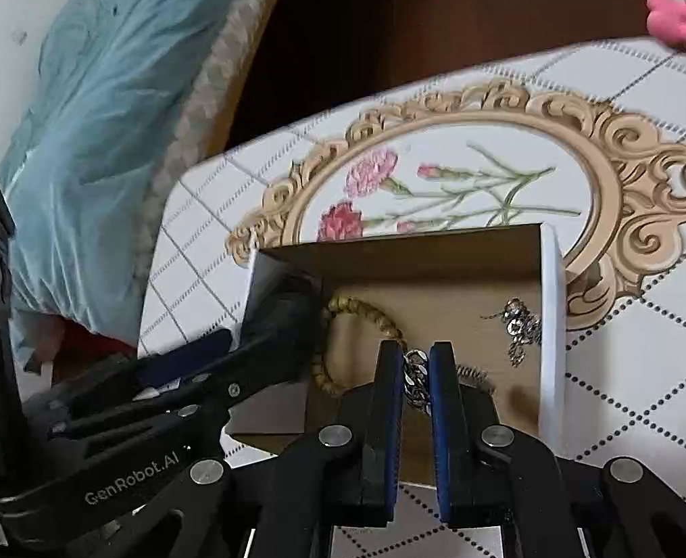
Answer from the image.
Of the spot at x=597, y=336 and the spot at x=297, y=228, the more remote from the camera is the spot at x=297, y=228.
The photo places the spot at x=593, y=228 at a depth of 21.3 centimeters.
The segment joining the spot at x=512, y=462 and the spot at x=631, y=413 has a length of 16.8 centimeters.
